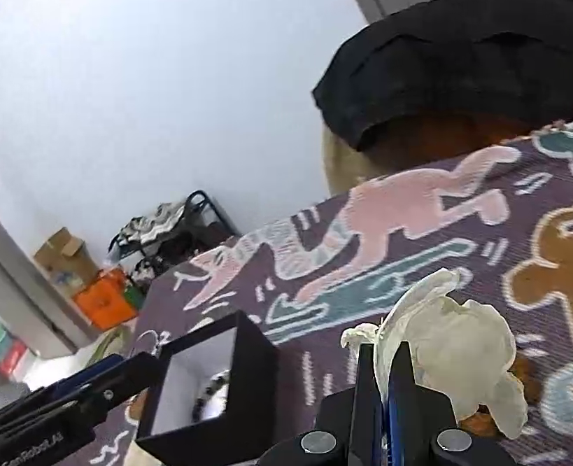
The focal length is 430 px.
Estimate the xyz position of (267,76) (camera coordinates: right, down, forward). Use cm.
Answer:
(-9.7, -64.0, 170.2)

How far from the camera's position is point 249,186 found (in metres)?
2.026

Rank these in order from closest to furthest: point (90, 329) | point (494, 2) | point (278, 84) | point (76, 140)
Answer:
point (494, 2), point (278, 84), point (76, 140), point (90, 329)

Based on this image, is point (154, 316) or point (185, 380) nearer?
point (185, 380)

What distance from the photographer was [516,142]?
41.8 cm

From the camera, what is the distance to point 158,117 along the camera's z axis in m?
1.904

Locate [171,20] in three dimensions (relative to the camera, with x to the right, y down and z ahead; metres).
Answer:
(-0.526, -0.884, 1.630)

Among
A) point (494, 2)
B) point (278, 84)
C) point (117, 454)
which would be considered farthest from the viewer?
point (278, 84)

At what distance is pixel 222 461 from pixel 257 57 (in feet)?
5.301

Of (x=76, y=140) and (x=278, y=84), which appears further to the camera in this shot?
(x=76, y=140)

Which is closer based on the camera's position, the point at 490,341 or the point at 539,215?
the point at 490,341

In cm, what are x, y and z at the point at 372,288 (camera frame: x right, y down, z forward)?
(8.0, 5.2, 39.7)

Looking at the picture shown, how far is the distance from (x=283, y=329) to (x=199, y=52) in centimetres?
157.3

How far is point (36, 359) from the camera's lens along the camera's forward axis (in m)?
3.140

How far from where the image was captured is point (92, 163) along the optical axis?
6.984 ft

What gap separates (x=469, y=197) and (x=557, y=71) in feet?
0.949

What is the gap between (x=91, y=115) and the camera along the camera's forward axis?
196.4 cm

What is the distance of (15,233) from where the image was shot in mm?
2598

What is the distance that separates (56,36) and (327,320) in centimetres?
208.9

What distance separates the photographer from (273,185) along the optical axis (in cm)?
200.0

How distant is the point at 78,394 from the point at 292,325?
0.262 meters

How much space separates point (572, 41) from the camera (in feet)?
1.601

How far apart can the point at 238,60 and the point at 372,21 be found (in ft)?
1.855
